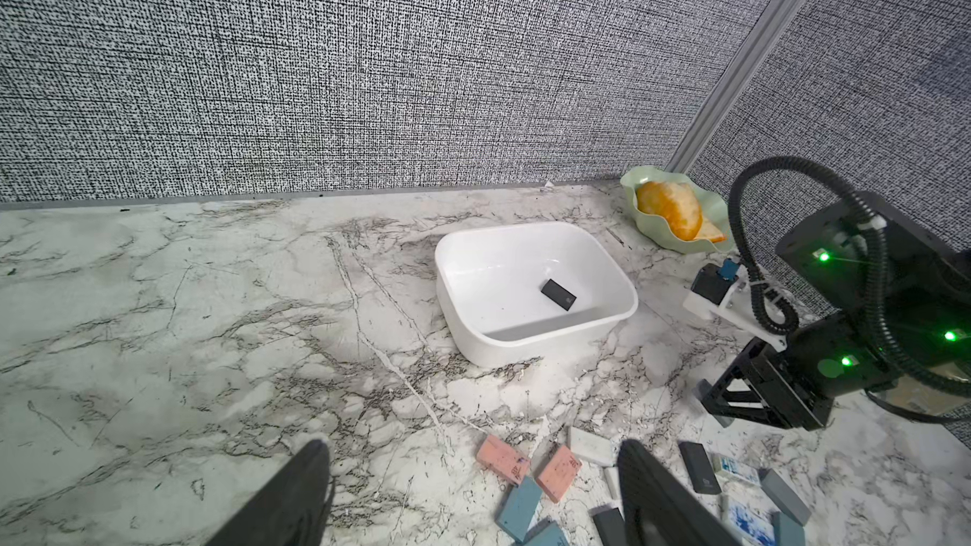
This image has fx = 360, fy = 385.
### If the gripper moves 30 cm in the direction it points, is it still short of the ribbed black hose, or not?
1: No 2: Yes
1: No

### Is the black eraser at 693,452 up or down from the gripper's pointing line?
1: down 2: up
1: down

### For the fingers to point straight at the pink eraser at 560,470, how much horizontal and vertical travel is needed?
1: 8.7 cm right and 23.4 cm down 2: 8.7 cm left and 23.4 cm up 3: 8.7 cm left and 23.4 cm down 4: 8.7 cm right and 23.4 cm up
1: 8.7 cm right and 23.4 cm down

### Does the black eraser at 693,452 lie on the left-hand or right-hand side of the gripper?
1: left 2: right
2: right

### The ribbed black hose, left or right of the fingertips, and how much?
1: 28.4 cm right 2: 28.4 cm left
1: 28.4 cm right

